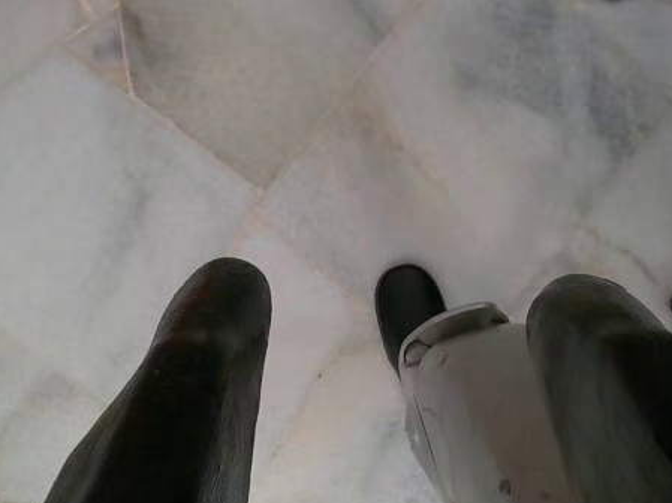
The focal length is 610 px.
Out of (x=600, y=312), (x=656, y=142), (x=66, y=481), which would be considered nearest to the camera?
(x=66, y=481)

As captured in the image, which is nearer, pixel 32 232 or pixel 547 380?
pixel 547 380

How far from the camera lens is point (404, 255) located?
630 mm

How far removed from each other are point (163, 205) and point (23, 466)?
325mm

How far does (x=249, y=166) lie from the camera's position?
636mm

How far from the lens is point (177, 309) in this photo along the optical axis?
8.8 cm

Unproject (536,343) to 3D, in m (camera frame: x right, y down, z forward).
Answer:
(0.033, 0.015, 0.098)

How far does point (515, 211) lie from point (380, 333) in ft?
0.616

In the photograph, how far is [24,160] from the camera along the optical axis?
2.136 ft

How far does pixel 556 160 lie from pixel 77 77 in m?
0.504

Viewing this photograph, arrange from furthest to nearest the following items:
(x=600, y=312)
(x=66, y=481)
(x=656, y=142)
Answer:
(x=656, y=142)
(x=600, y=312)
(x=66, y=481)

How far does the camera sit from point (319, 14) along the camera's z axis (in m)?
0.629

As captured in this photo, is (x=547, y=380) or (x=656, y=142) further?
(x=656, y=142)

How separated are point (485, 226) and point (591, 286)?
54.2 cm

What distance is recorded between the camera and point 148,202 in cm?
64.4

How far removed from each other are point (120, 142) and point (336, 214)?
237 millimetres

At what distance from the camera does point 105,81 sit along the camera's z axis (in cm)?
64.3

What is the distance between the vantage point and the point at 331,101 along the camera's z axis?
2.069ft

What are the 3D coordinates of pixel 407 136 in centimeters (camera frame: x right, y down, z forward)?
(7.4, -11.8, 62.8)

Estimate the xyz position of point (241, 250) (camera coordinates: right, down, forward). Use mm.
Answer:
(-99, 0, 639)

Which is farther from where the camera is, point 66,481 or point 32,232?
point 32,232

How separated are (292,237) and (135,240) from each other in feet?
0.544

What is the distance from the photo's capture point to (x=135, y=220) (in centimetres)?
64.5
